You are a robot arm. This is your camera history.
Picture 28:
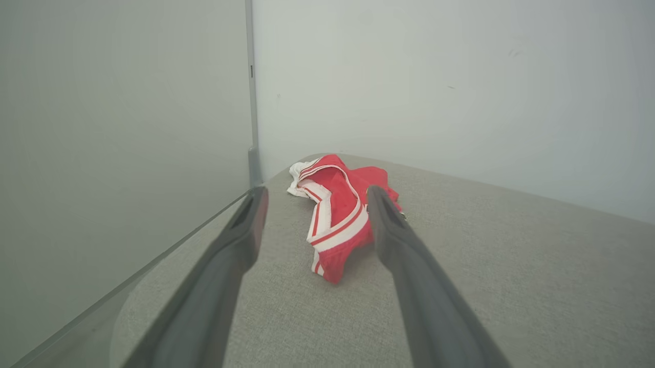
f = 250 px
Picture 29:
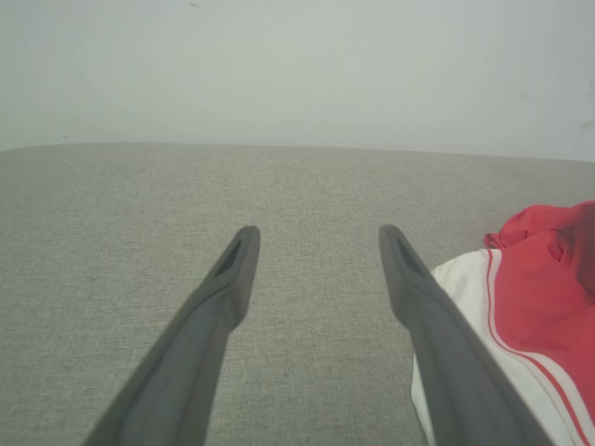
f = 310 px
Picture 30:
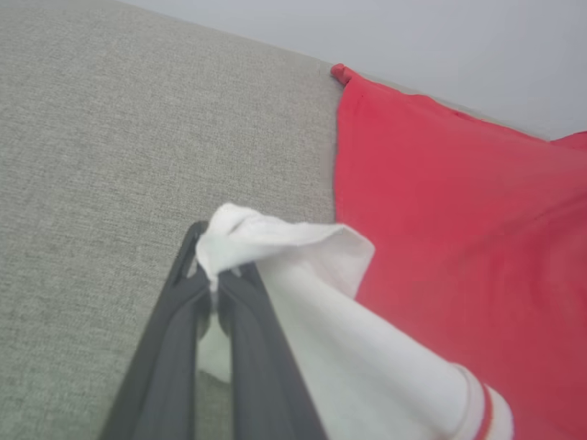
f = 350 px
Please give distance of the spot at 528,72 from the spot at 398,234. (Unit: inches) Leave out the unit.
21.9
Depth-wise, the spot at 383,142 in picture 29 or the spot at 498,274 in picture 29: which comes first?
spot at 498,274 in picture 29
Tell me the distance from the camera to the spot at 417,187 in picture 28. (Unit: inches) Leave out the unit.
17.5
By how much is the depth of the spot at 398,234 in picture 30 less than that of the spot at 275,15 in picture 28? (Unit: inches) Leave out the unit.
20.0
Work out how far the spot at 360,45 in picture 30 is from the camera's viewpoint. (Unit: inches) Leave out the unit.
22.0
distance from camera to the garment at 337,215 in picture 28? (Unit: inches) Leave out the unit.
10.5
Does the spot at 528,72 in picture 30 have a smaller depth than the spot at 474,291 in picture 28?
no
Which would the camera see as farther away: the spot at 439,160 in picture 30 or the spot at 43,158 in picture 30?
spot at 439,160 in picture 30
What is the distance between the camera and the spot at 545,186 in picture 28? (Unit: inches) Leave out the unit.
23.4
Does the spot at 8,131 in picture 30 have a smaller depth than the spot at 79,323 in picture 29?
yes
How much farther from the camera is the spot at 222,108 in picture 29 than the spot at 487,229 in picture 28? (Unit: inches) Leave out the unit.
9.1
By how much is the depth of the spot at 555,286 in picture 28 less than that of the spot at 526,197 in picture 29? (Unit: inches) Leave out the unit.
3.6
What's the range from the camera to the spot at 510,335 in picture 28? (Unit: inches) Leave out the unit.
8.5
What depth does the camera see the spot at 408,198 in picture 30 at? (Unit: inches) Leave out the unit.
9.8
